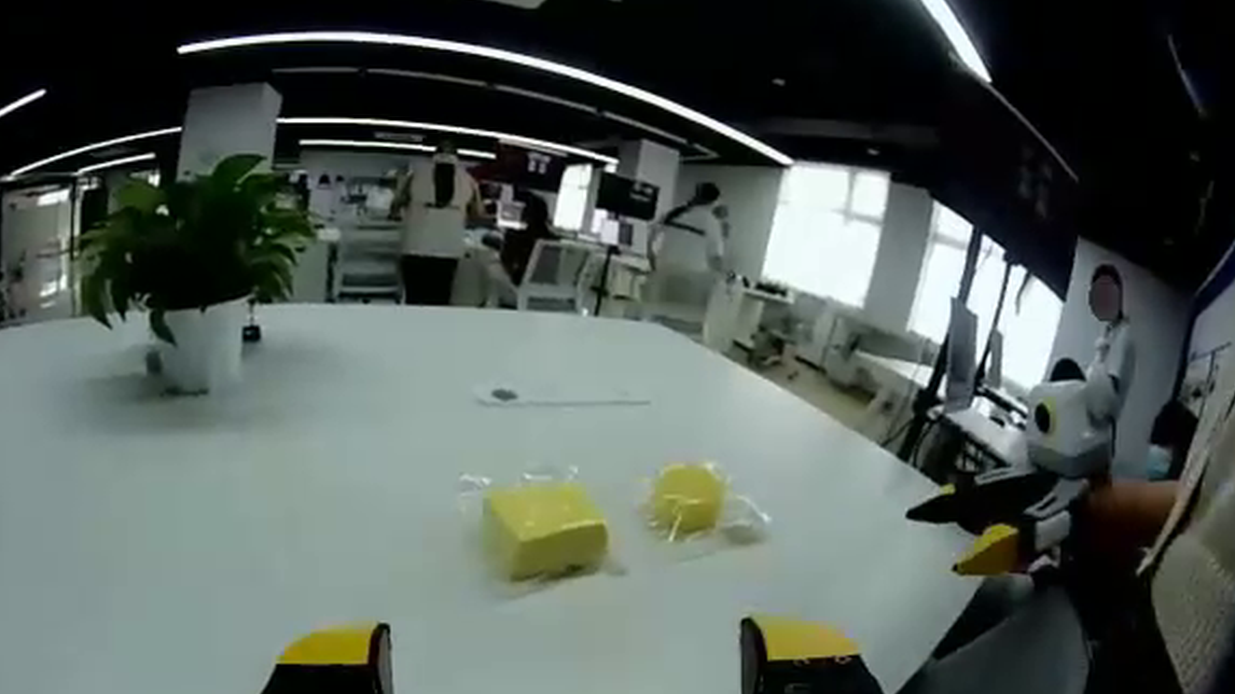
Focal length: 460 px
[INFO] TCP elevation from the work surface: 16.8 cm
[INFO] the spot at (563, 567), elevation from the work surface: 0.0 cm
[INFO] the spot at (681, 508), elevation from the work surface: 2.7 cm
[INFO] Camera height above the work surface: 26.4 cm
